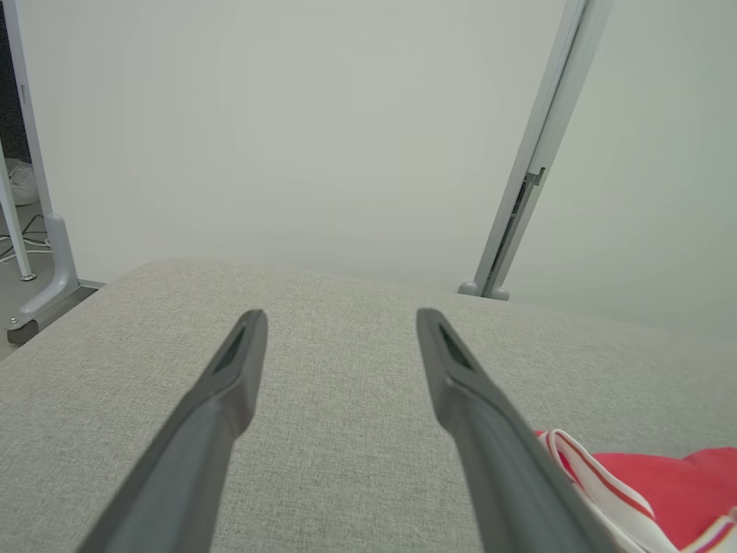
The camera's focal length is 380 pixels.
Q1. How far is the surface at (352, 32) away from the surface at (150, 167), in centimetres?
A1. That's roughly 47.4 centimetres.

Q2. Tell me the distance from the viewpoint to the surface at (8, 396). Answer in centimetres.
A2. Depth: 25.0 centimetres.

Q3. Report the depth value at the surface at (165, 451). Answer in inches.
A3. Approximately 2.4 inches.

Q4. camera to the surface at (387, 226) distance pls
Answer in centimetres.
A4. Estimated at 79.6 centimetres.

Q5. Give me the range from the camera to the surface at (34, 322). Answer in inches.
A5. I'd say 33.1 inches.

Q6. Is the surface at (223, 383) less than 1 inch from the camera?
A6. no

